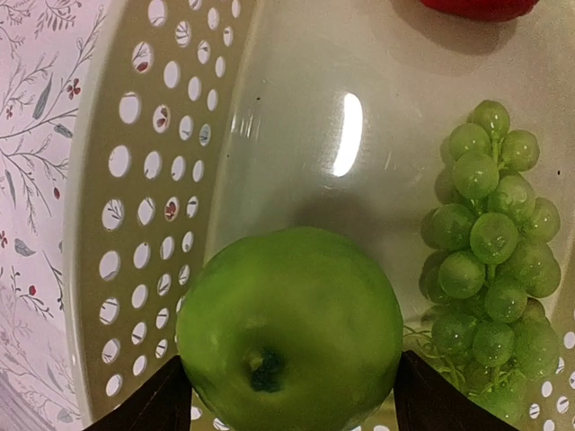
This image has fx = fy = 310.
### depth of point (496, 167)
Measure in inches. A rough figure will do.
4 inches

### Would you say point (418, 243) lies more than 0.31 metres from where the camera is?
No

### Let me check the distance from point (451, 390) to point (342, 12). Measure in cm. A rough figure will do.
16 centimetres

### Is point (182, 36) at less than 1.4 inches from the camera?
No

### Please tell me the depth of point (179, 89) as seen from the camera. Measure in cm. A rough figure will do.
9 centimetres

